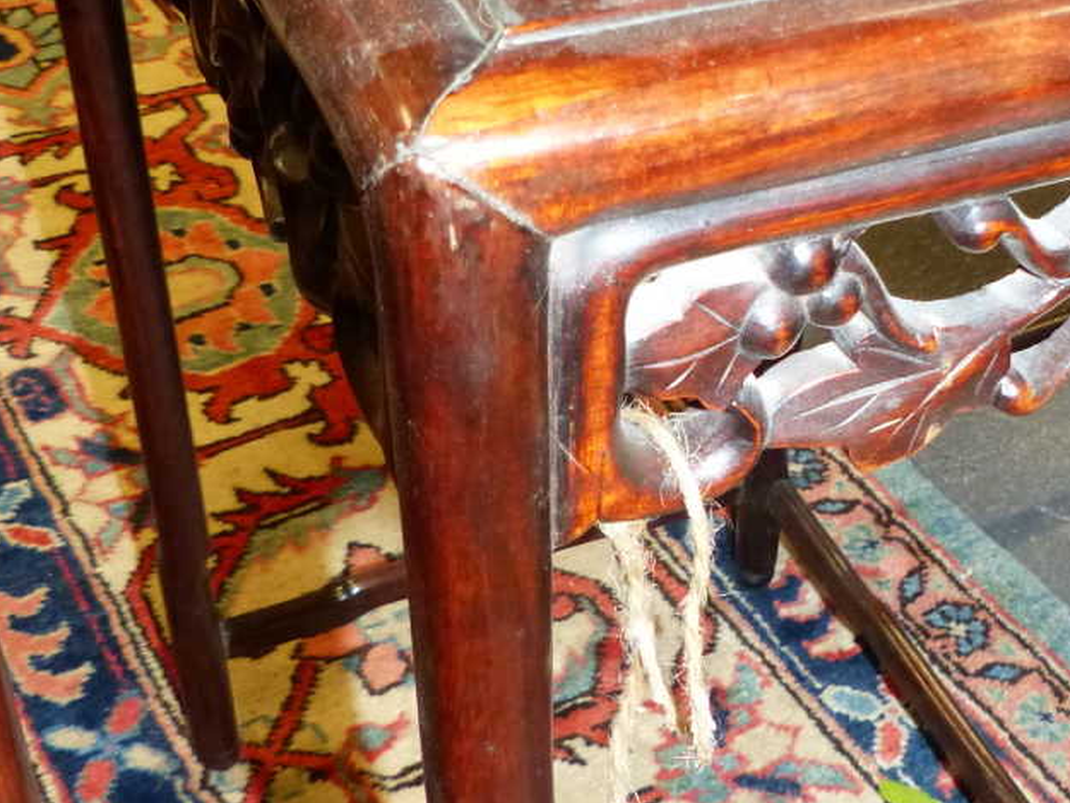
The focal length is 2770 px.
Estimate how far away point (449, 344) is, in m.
0.659
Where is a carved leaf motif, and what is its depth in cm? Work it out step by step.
Location: (882, 394)
Edges: (767, 416), (1009, 363)
Apparent size = sqrt((1009 - 767)^2 + (416 - 363)^2) = 248 px
Physical size: about 6.8 cm
Depth = focal length * physical size / apparent size = 2770 * 6.8 / 248 = 76.0 cm
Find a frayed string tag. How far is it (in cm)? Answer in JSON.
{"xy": [647, 663], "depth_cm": 77.6}
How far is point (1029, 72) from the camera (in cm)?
69.0
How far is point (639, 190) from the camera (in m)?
0.660
